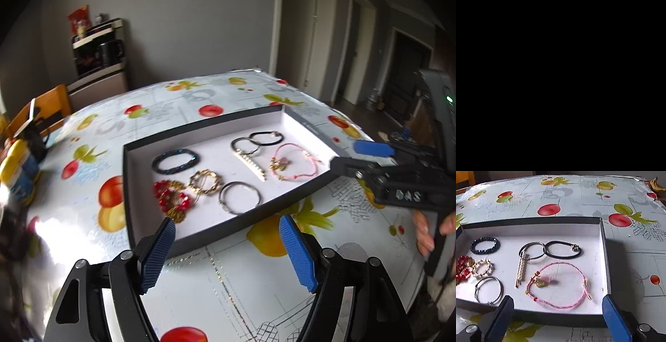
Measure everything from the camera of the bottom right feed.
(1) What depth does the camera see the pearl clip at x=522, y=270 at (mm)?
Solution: about 228 millimeters
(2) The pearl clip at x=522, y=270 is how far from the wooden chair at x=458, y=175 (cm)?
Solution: about 80.5 centimeters
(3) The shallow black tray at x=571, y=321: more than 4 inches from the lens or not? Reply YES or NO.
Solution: YES
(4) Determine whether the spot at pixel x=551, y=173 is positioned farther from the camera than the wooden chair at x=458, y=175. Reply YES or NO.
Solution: YES
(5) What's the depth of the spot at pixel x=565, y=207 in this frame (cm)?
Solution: about 36.4 centimeters
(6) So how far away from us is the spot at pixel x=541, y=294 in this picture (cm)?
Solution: about 20.1 centimeters
